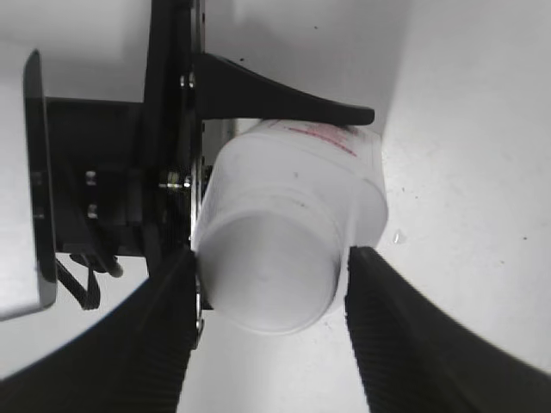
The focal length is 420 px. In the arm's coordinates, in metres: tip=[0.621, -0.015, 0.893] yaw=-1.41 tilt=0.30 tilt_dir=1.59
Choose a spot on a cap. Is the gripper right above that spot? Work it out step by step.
Cap: at (267, 267)
Spot straight below the gripper: (273, 279)
Error right in the image ~ 0.002 m
Error up in the image ~ 0.011 m
Image right, in the arm's axes = (cos(yaw), sin(yaw)) = (cos(-1.41), sin(-1.41)) = (0.160, -0.987)
Image up, in the arm's axes = (-sin(yaw), cos(yaw)) = (0.987, 0.160)
Move = error right * image right + error up * image up = 0.002 * (0.160, -0.987) + 0.011 * (0.987, 0.160) = (0.011, 0.000) m
Target = tip + move = (0.621, -0.015) + (0.011, 0.000) = (0.632, -0.015) m
Length of the move = sqrt(0.011**2 + 0.000**2) = 0.011 m
Lined up (within 0.02 m)? 0.011 < 0.02, so yes
